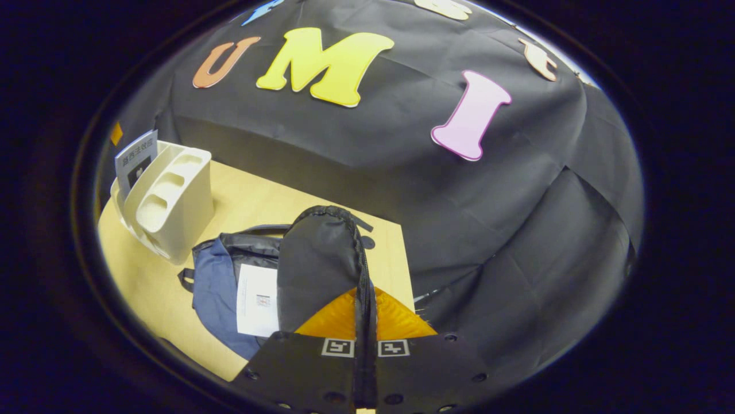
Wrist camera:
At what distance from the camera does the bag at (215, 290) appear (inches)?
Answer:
It's about 10.7 inches away.
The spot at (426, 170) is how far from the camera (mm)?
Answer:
It's about 532 millimeters away.
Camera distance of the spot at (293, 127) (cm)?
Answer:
That's 47.7 centimeters.
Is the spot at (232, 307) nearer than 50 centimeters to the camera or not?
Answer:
Yep
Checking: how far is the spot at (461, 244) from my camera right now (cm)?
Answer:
The spot at (461, 244) sits about 69.6 centimeters away.
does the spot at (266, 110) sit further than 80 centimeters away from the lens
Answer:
Nope
